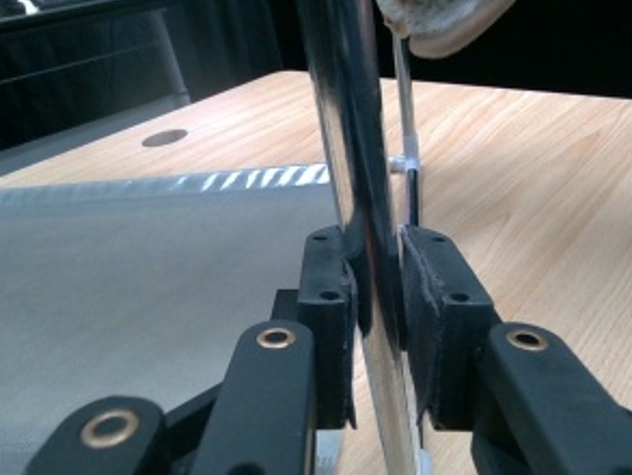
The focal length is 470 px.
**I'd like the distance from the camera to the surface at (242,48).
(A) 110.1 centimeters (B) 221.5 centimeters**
(B)

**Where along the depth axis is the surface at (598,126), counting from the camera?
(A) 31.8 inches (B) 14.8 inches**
(B)

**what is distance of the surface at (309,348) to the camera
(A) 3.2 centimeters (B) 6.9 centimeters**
(B)

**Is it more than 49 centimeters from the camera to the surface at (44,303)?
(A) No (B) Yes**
(A)

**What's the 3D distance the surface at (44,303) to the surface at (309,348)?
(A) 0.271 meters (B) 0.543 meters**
(A)

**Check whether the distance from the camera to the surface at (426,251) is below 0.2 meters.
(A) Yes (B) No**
(A)

